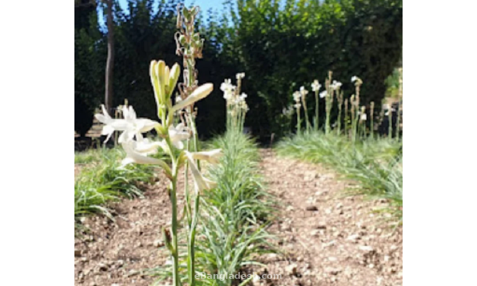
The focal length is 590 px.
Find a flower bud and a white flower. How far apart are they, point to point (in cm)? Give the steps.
Flower bud: pixel (173, 78), depth ≈ 56.2 cm
White flower: pixel (124, 124), depth ≈ 56.5 cm
Gap in the image plane ≈ 6.4 cm
Depth gap = 56.5 − 56.2 = 0.3 cm
Total distance = √(gap in the image plane² + depth gap²) = √(6.4² + 0.3²) = 6.4 cm
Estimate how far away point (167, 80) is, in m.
0.560
